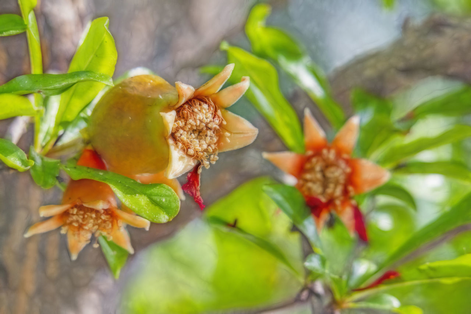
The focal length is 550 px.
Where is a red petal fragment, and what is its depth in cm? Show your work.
Location: (194, 186)
Endpoints: (194, 166), (201, 210)
Size in the image = sqrt((201 - 194)^2 + (210 - 166)^2) = 45 px
Physical size: about 1.1 cm
Distance from the camera = focal length * physical size / size in the image = 550 * 1.1 / 45 = 13.4 cm
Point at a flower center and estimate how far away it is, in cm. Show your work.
Location: (198, 129)
Endpoints: (195, 98), (205, 167)
Size in the image = sqrt((205 - 195)^2 + (167 - 98)^2) = 70 px
Physical size: about 1.8 cm
Distance from the camera = focal length * physical size / size in the image = 550 * 1.8 / 70 = 14.1 cm
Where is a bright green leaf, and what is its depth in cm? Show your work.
Location: (291, 62)
Endpoints: (250, 13), (343, 121)
Size in the image = sqrt((343 - 250)^2 + (121 - 13)^2) = 143 px
Physical size: about 5.4 cm
Distance from the camera = focal length * physical size / size in the image = 550 * 5.4 / 143 = 20.8 cm
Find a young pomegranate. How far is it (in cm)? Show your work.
Location: (331, 173)
Endpoints: (304, 110), (367, 238)
Size in the image = sqrt((367 - 304)^2 + (238 - 110)^2) = 143 px
Physical size: about 4.9 cm
Distance from the camera = focal length * physical size / size in the image = 550 * 4.9 / 143 = 18.8 cm
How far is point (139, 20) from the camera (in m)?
0.23
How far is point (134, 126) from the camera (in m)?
0.14
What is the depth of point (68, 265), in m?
0.20
